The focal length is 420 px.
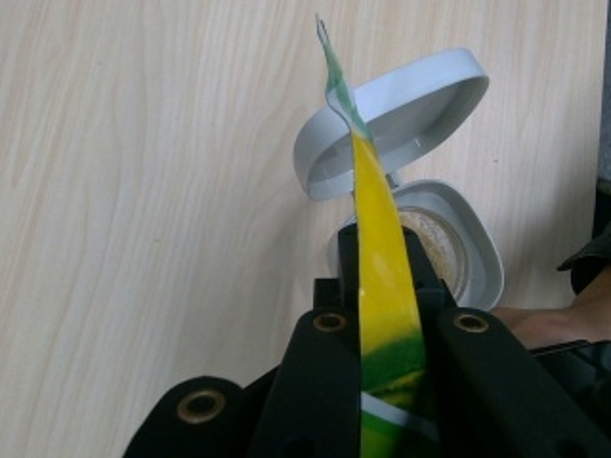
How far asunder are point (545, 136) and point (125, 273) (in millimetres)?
327

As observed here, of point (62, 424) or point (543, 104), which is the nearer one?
point (62, 424)

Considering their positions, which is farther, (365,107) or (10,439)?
(10,439)

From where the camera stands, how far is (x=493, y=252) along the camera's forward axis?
0.19 m

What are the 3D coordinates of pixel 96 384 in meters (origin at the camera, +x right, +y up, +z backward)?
(-0.137, -0.103, -0.283)

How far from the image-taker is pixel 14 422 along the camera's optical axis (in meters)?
0.28

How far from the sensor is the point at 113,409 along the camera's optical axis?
0.28 m

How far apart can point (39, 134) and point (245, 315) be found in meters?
0.19

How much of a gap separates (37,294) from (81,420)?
0.289ft

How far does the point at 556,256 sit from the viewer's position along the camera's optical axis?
0.30 meters

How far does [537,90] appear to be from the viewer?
0.32 meters

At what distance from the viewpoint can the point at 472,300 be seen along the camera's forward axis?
196 millimetres

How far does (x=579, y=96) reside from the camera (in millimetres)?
314

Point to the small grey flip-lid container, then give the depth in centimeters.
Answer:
(453, 245), 20.6 centimeters

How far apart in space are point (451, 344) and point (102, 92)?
1.054ft

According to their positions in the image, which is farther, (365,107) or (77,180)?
(77,180)

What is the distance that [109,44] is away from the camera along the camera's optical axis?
1.038ft

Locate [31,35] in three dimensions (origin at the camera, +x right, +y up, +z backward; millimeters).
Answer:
(-199, 141, -317)
